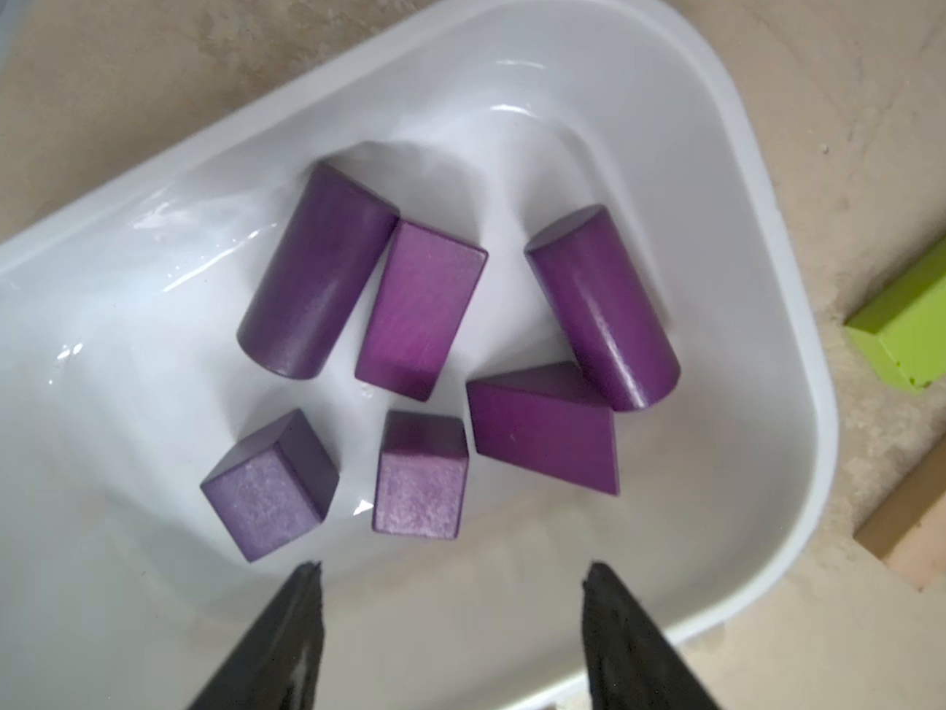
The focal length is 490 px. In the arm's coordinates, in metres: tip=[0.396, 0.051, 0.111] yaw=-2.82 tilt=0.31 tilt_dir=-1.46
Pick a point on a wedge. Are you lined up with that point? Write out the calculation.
Wedge: at (543, 425)
Spot straight below the gripper: (441, 426)
Offset right in the image ≈ 0.033 m
Offset up in the image ≈ 0.004 m
Image right, in the arm's axes = (cos(yaw), sin(yaw)) = (cos(-2.82), sin(-2.82)) = (-0.949, -0.316)
Image up, in the arm's axes = (-sin(yaw), cos(yaw)) = (0.316, -0.949)
Move = offset right × image right + offset up × image up = 0.033 × (-0.949, -0.316) + 0.004 × (0.316, -0.949) = (-0.030, -0.014) m
Target = tip + move = (0.396, 0.051) + (-0.030, -0.014) = (0.366, 0.037) m
Length of the move = √((-0.030)² + (-0.014)²) = 0.033 m
Lined up (within 0.02 m)? 0.033 ≥ 0.02, so no
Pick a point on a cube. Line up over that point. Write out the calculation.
Cube: at (421, 474)
Spot straight below the gripper: (441, 426)
Offset right in the image ≈ -0.007 m
Offset up in the image ≈ -0.009 m
Image right, in the arm's axes = (cos(yaw), sin(yaw)) = (cos(-2.82), sin(-2.82)) = (-0.949, -0.316)
Image up, in the arm's axes = (-sin(yaw), cos(yaw)) = (0.316, -0.949)
Move = offset right × image right + offset up × image up = -0.007 × (-0.949, -0.316) + (-0.009) × (0.316, -0.949) = (0.004, 0.011) m
Target = tip + move = (0.396, 0.051) + (0.004, 0.011) = (0.400, 0.062) m
Length of the move = √(0.004² + 0.011²) = 0.012 m
Already lined up (within 0.02 m)? 0.012 < 0.02, so yes
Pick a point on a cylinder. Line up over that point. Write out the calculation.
Cylinder: at (316, 271)
Spot straight below the gripper: (441, 426)
Offset right in the image ≈ -0.037 m
Offset up in the image ≈ 0.051 m
Image right, in the arm's axes = (cos(yaw), sin(yaw)) = (cos(-2.82), sin(-2.82)) = (-0.949, -0.316)
Image up, in the arm's axes = (-sin(yaw), cos(yaw)) = (0.316, -0.949)
Move = offset right × image right + offset up × image up = -0.037 × (-0.949, -0.316) + 0.051 × (0.316, -0.949) = (0.051, -0.037) m
Target = tip + move = (0.396, 0.051) + (0.051, -0.037) = (0.447, 0.014) m
Length of the move = √(0.051² + (-0.037)²) = 0.063 m
Already lined up (within 0.02 m)? 0.063 ≥ 0.02, so no
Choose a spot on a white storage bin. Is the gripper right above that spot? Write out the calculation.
White storage bin: at (764, 186)
Spot straight below the gripper: (441, 426)
Offset right in the image ≈ 0.072 m
Offset up in the image ≈ 0.073 m
Image right, in the arm's axes = (cos(yaw), sin(yaw)) = (cos(-2.82), sin(-2.82)) = (-0.949, -0.316)
Image up, in the arm's axes = (-sin(yaw), cos(yaw)) = (0.316, -0.949)
Move = offset right × image right + offset up × image up = 0.072 × (-0.949, -0.316) + 0.073 × (0.316, -0.949) = (-0.045, -0.092) m
Target = tip + move = (0.396, 0.051) + (-0.045, -0.092) = (0.351, -0.041) m
Length of the move = √((-0.045)² + (-0.092)²) = 0.102 m
Lined up (within 0.02 m)? 0.102 ≥ 0.02, so no
